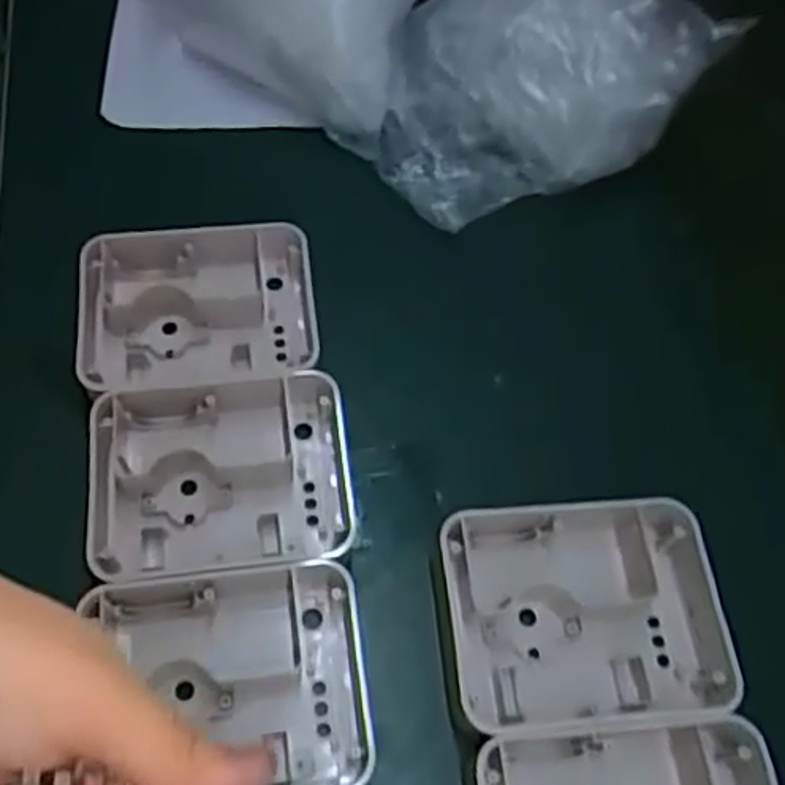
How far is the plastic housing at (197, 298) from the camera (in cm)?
50.6
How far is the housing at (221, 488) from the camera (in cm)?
46.1
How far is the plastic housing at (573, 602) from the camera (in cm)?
43.3
